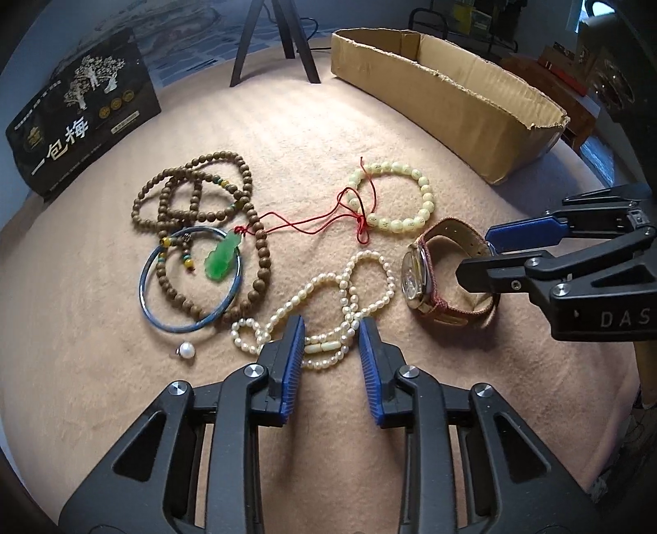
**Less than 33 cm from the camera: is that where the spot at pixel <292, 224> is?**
Yes.

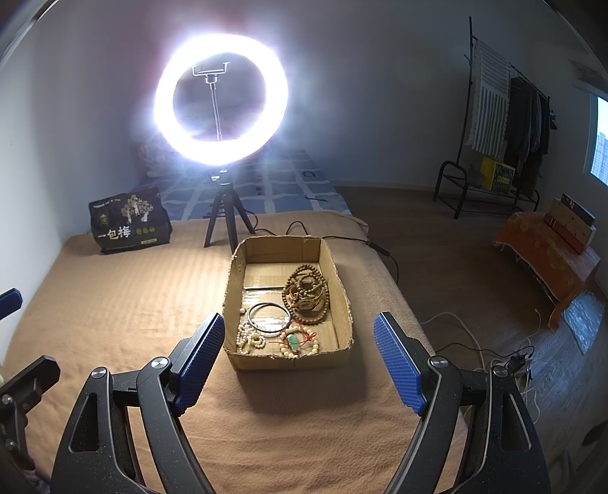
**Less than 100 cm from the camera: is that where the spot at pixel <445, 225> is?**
No.

